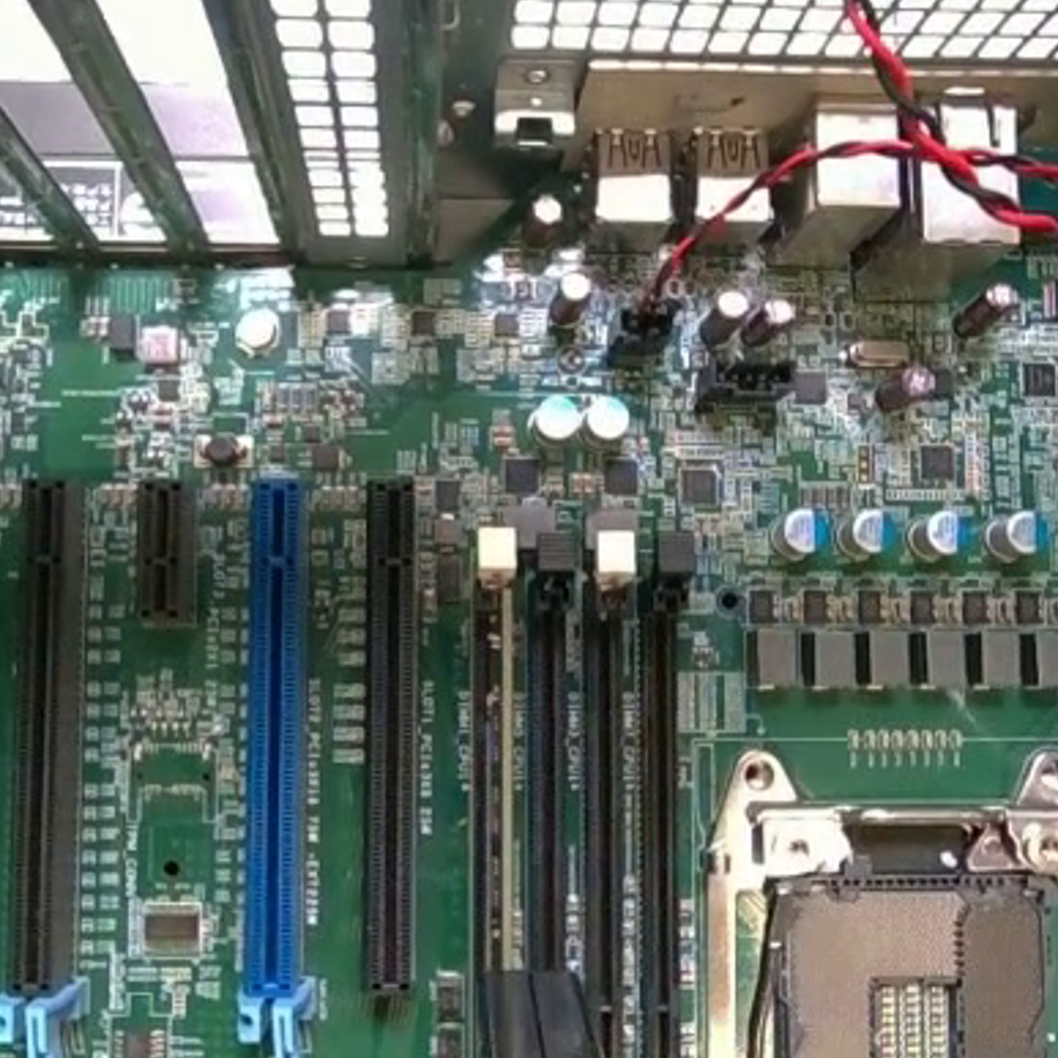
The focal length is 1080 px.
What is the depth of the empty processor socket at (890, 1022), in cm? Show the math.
Real size ≈ 5.2 cm
Endpoints: (766, 1022), (1042, 1022)
Apparent size = 1042 - 766 = 276 px
Depth = focal length × real size / apparent size = 1080 × 5.2 / 276 = 20.3 cm
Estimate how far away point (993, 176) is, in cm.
17.9
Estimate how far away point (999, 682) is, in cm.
19.7
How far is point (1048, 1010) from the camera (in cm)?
19.6
